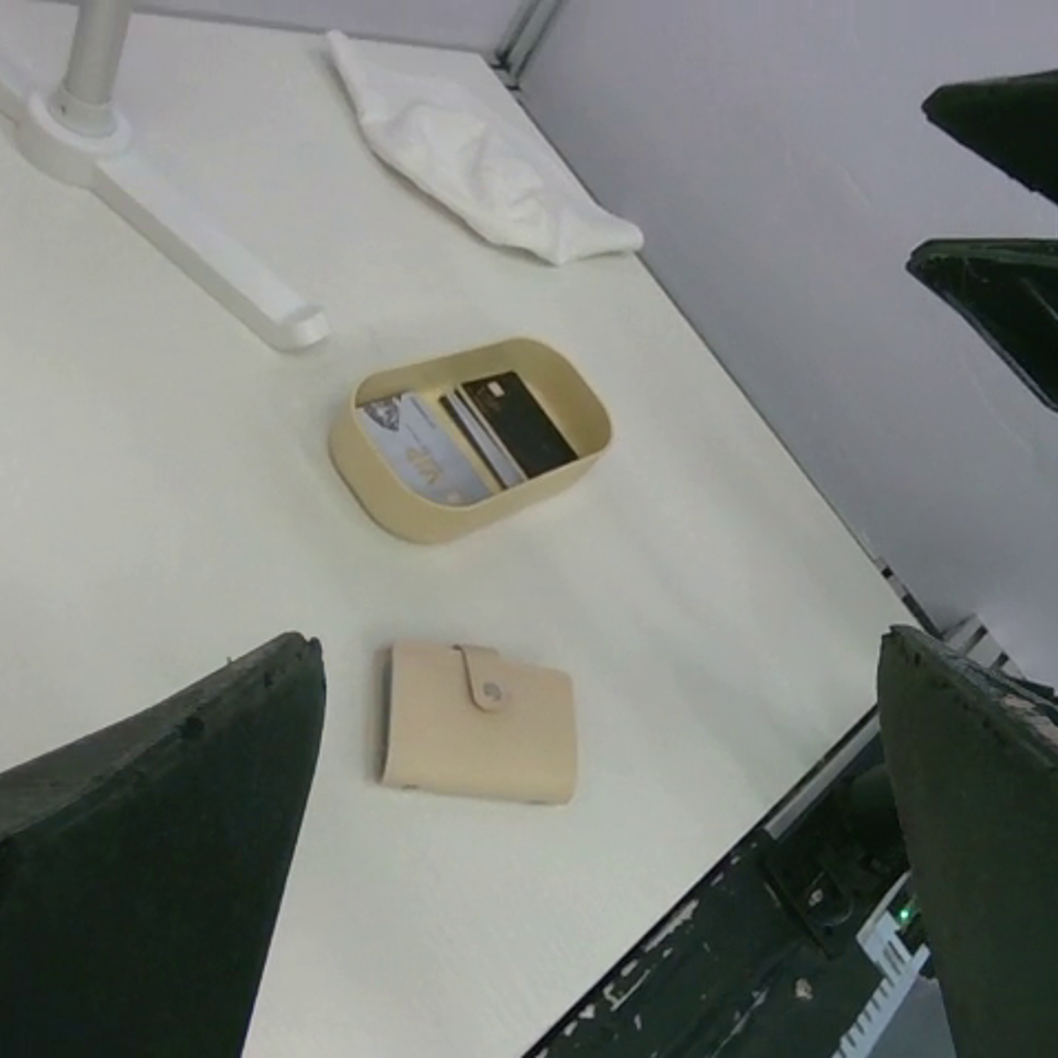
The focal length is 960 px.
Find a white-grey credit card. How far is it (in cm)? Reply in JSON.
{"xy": [417, 446], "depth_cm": 56.8}
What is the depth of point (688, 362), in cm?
82.0
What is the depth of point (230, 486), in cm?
50.1
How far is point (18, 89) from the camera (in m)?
0.546
